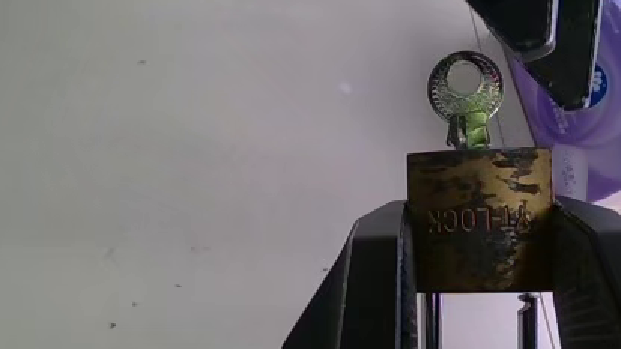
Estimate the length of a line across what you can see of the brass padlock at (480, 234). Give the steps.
Real size ≈ 2.3 cm
Edge pixels: (479, 150), (482, 290)
Size in the image = √((482 - 479)² + (290 - 150)²) = 140 px
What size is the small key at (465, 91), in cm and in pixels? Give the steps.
Real size ≈ 1.6 cm
Edge pixels: (465, 51), (465, 148)
Size in the image = 148 - 51 = 97 px
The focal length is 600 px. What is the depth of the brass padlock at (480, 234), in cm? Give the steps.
Depth = focal length × real size / size in the image = 600 × 2.3 / 140 = 9.9 cm
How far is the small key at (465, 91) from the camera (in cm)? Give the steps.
Depth = focal length × real size / size in the image = 600 × 1.6 / 97 = 9.9 cm
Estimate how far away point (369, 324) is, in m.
0.067
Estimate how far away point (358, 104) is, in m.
0.261
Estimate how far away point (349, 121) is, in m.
0.253
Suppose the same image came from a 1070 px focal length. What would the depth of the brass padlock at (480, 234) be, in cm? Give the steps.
Depth = focal length × real size / size in the image = 1070 × 2.3 / 140 = 17.6 cm
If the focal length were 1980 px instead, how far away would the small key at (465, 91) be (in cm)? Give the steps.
Depth = focal length × real size / size in the image = 1980 × 1.6 / 97 = 32.7 cm
